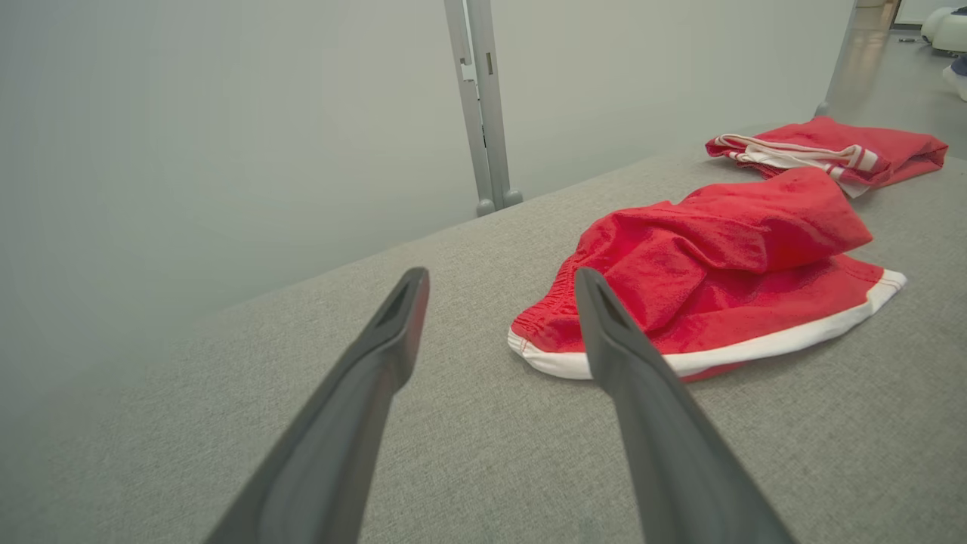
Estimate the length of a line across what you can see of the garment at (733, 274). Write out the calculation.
Actual span: about 24.4 cm
Edges: (509, 336), (871, 236)
Span in pixels = sqrt((871 - 509)^2 + (336 - 236)^2) = 376 px
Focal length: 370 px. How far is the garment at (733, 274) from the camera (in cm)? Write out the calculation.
Distance = focal length * actual span / span in pixels = 370 * 24.4 / 376 = 24.0 cm
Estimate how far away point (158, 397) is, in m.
0.282
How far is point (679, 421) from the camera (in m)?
0.062
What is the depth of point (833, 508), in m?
0.164
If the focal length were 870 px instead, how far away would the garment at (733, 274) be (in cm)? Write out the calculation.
Distance = focal length * actual span / span in pixels = 870 * 24.4 / 376 = 56.5 cm
